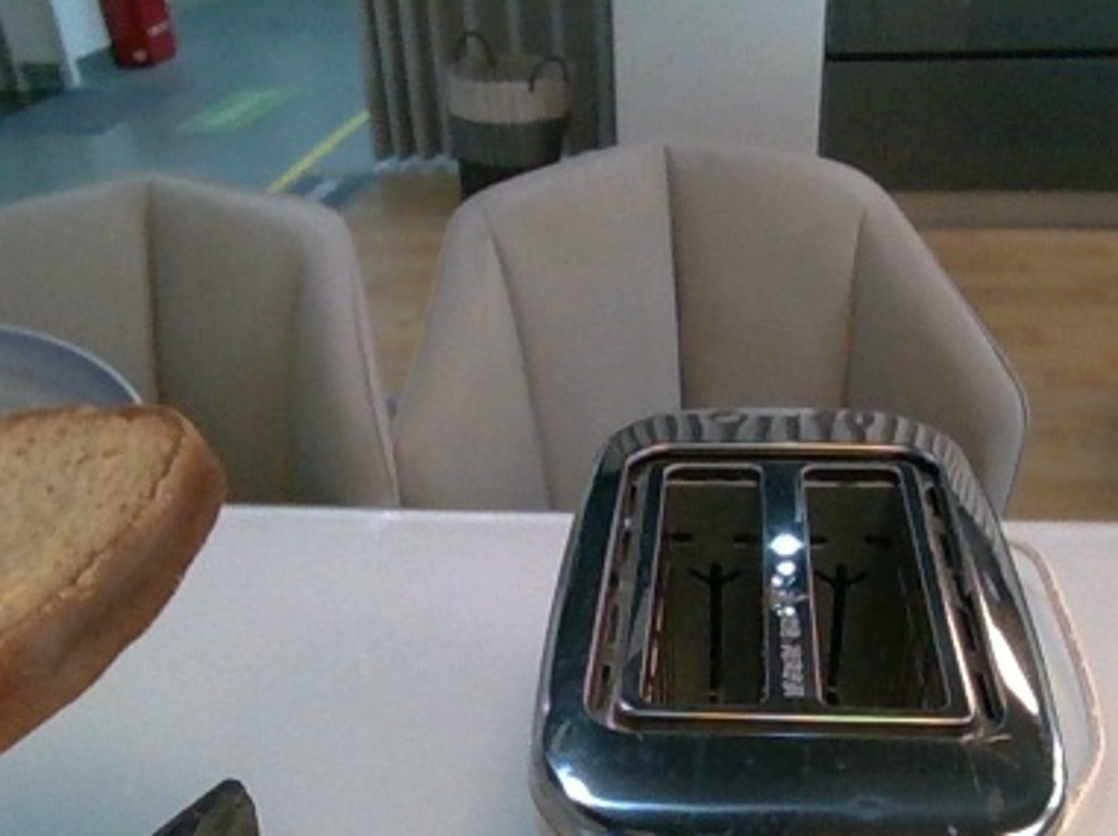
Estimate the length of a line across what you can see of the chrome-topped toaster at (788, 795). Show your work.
Real span ≈ 14.5 cm
Edges: (531, 774), (1069, 819)
Span in the image = sqrt((1069 - 531)^2 + (819 - 774)^2) = 540 px
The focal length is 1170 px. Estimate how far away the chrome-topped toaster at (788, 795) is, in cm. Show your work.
Depth = focal length * real span / span in the image = 1170 * 14.5 / 540 = 31.4 cm
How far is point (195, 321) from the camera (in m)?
0.919
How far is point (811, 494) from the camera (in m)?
0.458
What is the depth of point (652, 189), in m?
0.941
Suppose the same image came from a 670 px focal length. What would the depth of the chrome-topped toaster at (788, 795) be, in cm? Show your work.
Depth = focal length * real span / span in the image = 670 * 14.5 / 540 = 18.0 cm
